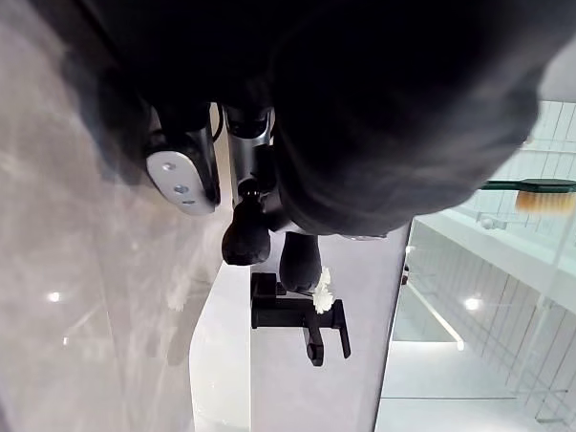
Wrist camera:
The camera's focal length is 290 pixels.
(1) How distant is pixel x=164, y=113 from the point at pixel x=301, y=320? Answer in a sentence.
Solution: The actual distance between the point at pixel x=301, y=320 and pixel x=164, y=113 is close to 0.496 m.
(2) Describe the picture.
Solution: A sideways view from a gripper camera shows dark, rounded gripper parts near a pale panel with a black fixture, with a brush and a brightly lit ceiling off to the right.
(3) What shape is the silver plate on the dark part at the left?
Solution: A rounded, elongated shape
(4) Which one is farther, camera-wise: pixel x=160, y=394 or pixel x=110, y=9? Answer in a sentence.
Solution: Of pixel x=160, y=394 and pixel x=110, y=9, the one farther from the camera is pixel x=160, y=394.
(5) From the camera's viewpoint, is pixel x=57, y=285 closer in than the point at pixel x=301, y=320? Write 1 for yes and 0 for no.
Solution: 1
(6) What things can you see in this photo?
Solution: There are dark gripper parts, a black bracket-like fixture, a small fluffy white thing, a brush with tan bristles, a glossy surface and bright lights.
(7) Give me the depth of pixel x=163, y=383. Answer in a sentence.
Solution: The photo places pixel x=163, y=383 at a depth of 0.105 m.
